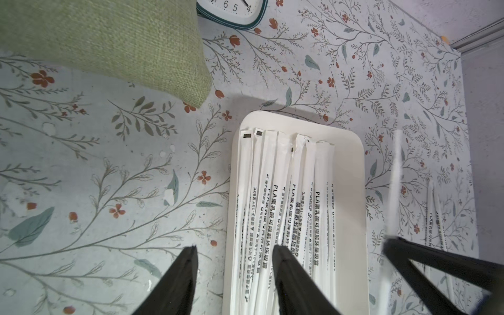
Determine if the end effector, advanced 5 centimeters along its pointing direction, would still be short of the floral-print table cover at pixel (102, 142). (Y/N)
Y

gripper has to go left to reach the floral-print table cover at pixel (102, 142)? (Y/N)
Y

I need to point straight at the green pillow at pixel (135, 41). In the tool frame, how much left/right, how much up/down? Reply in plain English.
To center the green pillow at pixel (135, 41) on the tool axis, the gripper moves 6.5 centimeters to the left and 9.8 centimeters up.

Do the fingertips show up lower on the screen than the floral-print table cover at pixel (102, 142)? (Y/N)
Y.

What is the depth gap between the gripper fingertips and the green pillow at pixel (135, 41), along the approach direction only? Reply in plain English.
6.6 centimeters or so.

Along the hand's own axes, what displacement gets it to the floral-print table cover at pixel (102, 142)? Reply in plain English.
It's 12.7 centimeters to the left, 2.5 centimeters up and 8.9 centimeters forward.

